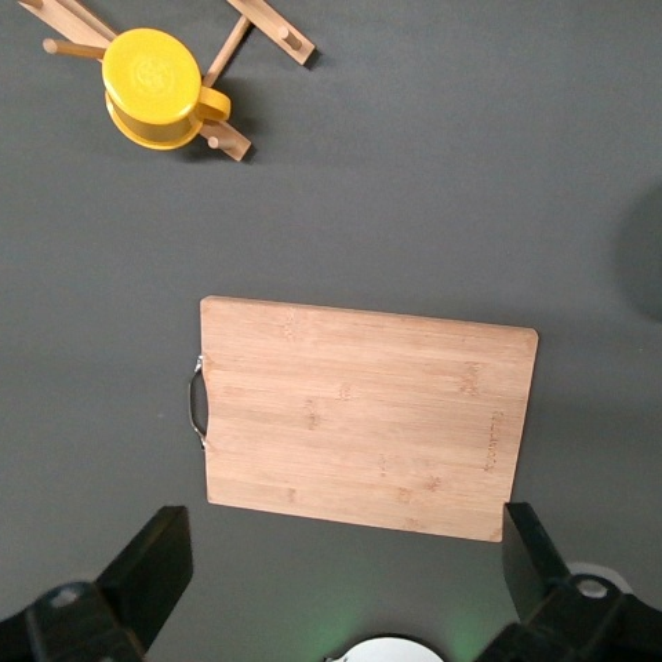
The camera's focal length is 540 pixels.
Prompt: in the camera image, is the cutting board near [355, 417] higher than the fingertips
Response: yes

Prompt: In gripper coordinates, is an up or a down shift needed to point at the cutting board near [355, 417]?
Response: down

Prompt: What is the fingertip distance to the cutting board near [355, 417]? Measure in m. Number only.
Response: 0.386

